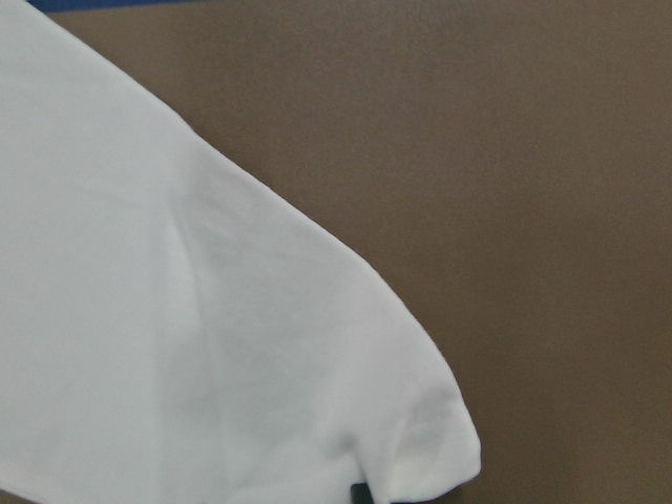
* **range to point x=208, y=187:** 18 cm
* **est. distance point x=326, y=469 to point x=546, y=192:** 13 cm
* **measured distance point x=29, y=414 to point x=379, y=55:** 19 cm
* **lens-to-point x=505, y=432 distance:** 18 cm
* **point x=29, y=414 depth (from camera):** 19 cm
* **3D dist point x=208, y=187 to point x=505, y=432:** 14 cm
